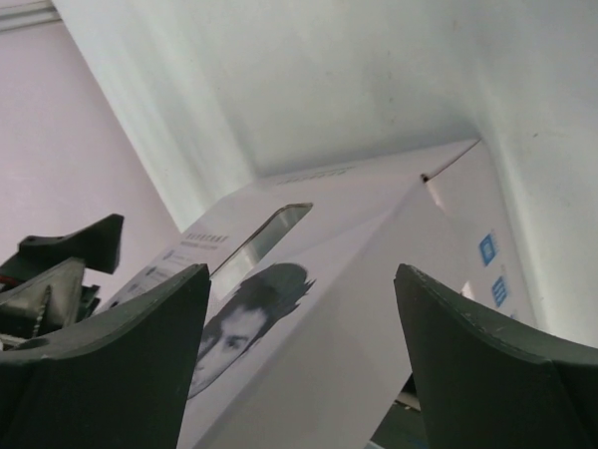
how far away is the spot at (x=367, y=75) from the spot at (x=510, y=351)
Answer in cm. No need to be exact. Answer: Approx. 25 centimeters.
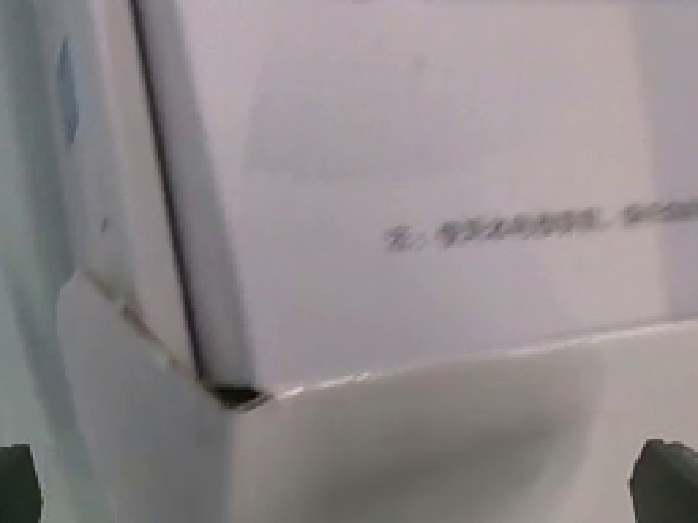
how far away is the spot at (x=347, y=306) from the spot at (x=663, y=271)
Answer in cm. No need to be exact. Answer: Approx. 5 centimeters.
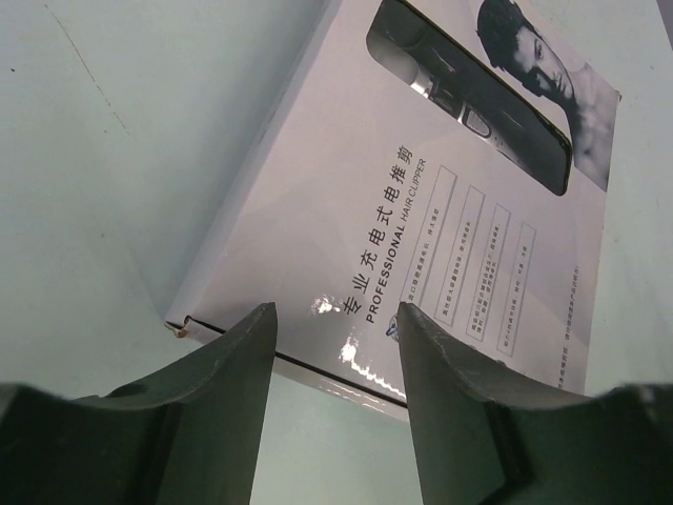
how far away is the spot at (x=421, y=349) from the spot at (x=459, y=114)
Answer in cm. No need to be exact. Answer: Approx. 15 centimeters.
